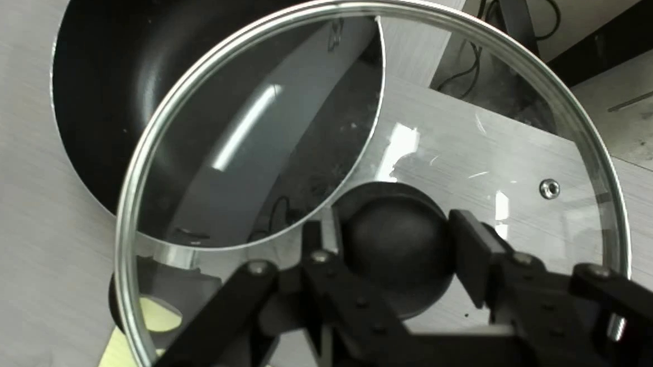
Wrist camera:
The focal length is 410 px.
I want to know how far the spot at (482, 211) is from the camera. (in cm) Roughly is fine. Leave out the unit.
36
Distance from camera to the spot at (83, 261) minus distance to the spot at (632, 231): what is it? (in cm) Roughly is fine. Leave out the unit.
7
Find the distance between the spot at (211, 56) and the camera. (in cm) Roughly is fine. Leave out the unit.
21
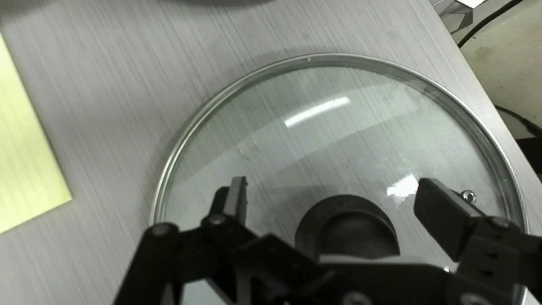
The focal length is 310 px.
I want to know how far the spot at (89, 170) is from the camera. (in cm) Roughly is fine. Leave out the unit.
22
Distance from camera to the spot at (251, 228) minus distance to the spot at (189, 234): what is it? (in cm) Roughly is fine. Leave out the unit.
11
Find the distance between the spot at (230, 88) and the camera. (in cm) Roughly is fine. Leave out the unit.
23
